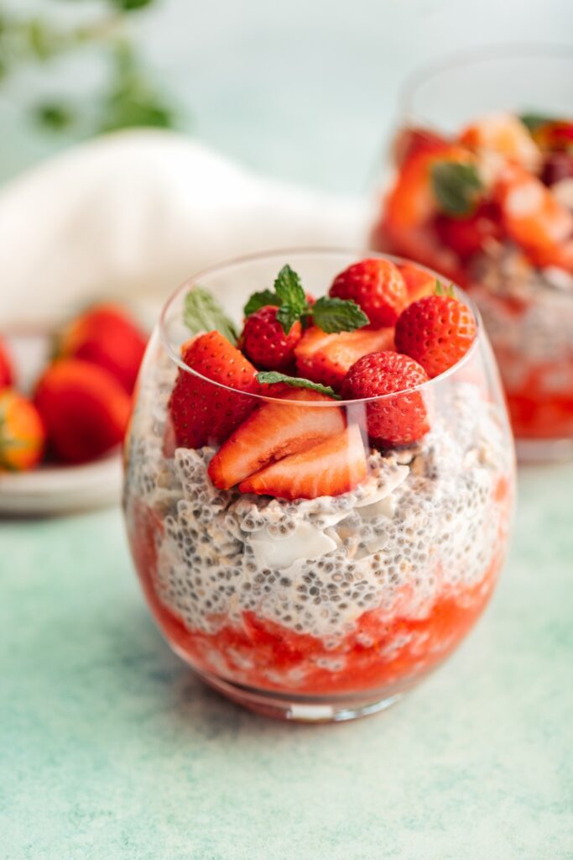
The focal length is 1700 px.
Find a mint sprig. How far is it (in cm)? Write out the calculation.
Position in the image: (302, 309)
Edge pixels: (253, 293), (367, 322)
Apparent span = sqrt((367 - 253)^2 + (322 - 293)^2) = 118 px
Actual span ≈ 2.8 cm
Depth = focal length * actual span / apparent span = 1700 * 2.8 / 118 = 40.3 cm
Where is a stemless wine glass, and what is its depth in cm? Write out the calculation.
Position in the image: (323, 552)
Edge pixels: (172, 297), (419, 679)
Apparent span = sqrt((419 - 172)^2 + (679 - 297)^2) = 455 px
Actual span ≈ 10.7 cm
Depth = focal length * actual span / apparent span = 1700 * 10.7 / 455 = 40.0 cm
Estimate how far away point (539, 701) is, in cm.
44.9
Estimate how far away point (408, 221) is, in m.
0.54
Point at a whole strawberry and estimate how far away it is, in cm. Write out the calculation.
Position in the image: (208, 396)
Edge pixels: (190, 447), (228, 342)
Apparent span = sqrt((228 - 190)^2 + (447 - 342)^2) = 112 px
Actual span ≈ 2.6 cm
Depth = focal length * actual span / apparent span = 1700 * 2.6 / 112 = 39.5 cm
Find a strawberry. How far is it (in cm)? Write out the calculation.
Position in the image: (274, 435)
Edge pixels: (209, 473), (332, 402)
Apparent span = sqrt((332 - 209)^2 + (473 - 402)^2) = 142 px
Actual span ≈ 3.2 cm
Depth = focal length * actual span / apparent span = 1700 * 3.2 / 142 = 38.3 cm
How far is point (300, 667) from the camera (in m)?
0.41
